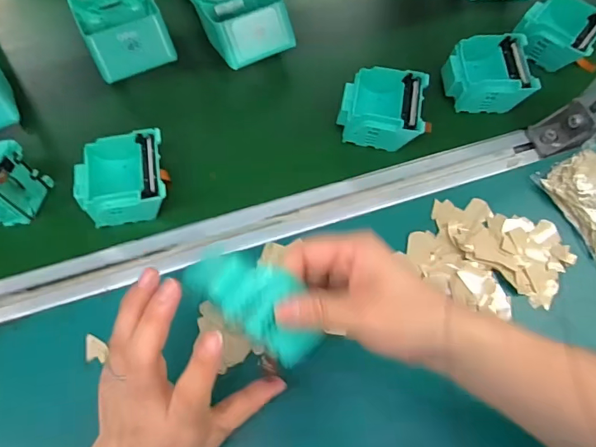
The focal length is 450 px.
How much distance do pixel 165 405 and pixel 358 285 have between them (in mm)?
122

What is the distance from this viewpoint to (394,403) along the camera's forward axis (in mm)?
391

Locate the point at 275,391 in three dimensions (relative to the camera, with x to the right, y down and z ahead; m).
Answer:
(-0.014, 0.110, 0.293)

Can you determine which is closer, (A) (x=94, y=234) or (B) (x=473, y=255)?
(B) (x=473, y=255)

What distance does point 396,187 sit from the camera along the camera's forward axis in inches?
16.97

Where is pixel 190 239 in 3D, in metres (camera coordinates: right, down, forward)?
(-0.097, 0.015, 0.401)

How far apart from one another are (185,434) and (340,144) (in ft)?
1.03

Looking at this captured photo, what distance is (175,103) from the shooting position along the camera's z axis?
46.9 centimetres

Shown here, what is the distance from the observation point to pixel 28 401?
1.121 feet

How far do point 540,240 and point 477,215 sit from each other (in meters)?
0.06

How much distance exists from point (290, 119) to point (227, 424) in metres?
0.31

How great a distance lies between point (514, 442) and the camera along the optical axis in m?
0.34

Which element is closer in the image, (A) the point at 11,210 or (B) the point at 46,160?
(A) the point at 11,210

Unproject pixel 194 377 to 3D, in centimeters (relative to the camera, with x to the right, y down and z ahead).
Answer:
(-5.1, 7.5, 21.8)

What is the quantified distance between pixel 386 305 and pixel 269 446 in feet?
0.74

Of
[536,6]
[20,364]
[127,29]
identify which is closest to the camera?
[20,364]

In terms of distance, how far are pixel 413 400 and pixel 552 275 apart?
16.6 cm

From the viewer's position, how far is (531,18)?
1.617ft

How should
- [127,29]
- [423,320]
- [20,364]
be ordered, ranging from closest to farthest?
[423,320] < [20,364] < [127,29]

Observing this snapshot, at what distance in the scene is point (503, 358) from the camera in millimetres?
253

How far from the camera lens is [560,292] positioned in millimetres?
395

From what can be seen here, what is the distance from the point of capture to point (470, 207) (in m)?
0.43

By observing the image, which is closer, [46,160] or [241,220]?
[241,220]
